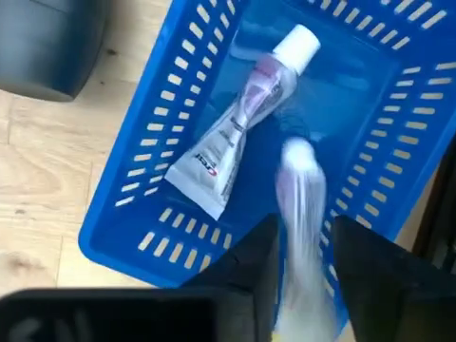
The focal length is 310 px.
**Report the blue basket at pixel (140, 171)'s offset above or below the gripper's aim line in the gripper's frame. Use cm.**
up by 0.9 centimetres

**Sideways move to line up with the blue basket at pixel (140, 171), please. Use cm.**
left by 6.9 centimetres

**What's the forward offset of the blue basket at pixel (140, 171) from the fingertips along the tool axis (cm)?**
approx. 2.9 centimetres

